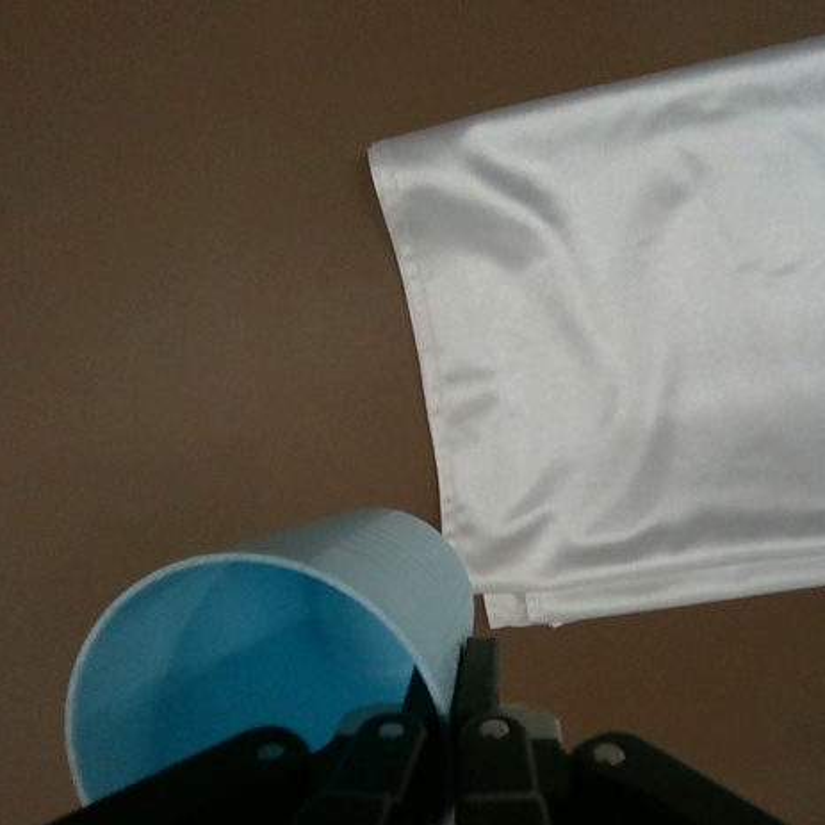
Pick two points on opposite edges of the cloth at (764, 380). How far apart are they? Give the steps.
Actual size: about 35.0 cm
Edges: (715, 63), (796, 586)
Size in the image = sqrt((796 - 715)^2 + (586 - 63)^2) = 529 px
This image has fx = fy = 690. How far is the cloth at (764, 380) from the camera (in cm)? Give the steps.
Depth = focal length * actual size / size in the image = 690 * 35.0 / 529 = 45.7 cm
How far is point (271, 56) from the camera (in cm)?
46.2
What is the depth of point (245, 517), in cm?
51.3
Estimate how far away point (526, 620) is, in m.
0.501
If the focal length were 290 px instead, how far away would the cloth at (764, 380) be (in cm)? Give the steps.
Depth = focal length * actual size / size in the image = 290 * 35.0 / 529 = 19.2 cm
